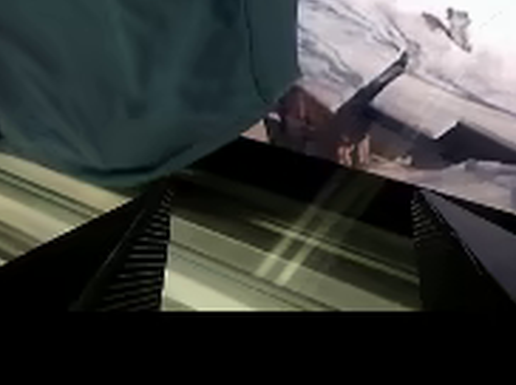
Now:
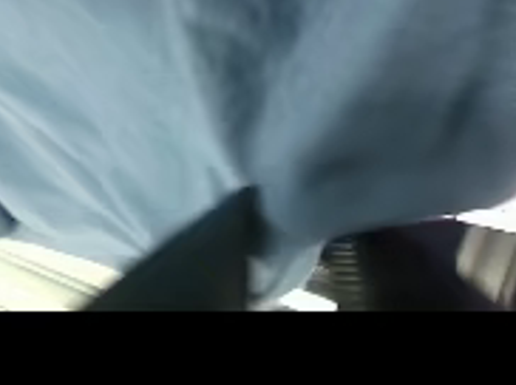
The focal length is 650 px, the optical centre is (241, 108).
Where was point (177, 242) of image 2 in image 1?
on the gripper
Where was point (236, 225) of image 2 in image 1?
on the gripper
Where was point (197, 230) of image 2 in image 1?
on the gripper
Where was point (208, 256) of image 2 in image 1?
on the gripper
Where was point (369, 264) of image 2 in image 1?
on the gripper
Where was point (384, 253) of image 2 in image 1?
on the gripper
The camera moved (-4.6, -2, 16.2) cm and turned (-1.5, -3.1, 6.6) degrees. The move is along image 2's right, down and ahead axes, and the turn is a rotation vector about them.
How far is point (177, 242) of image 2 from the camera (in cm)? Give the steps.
In image 1: it moves with the camera, so can't triangulate
Estimated depth ≈ 12.6 cm
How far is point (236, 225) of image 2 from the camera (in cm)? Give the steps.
In image 1: it moves with the camera, so can't triangulate
Estimated depth ≈ 13.7 cm
